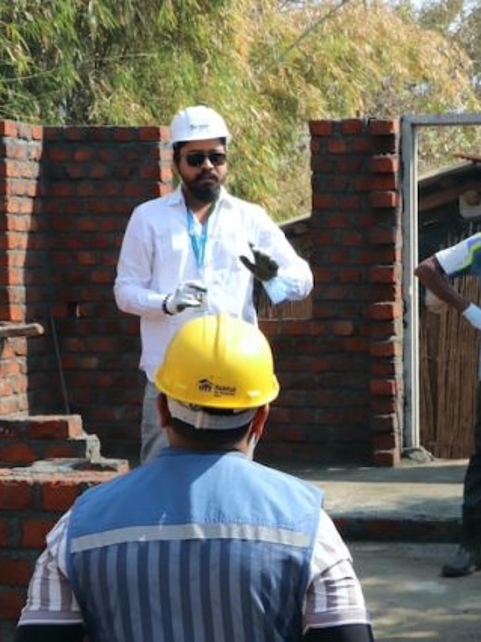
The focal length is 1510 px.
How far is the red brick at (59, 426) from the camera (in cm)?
703.1
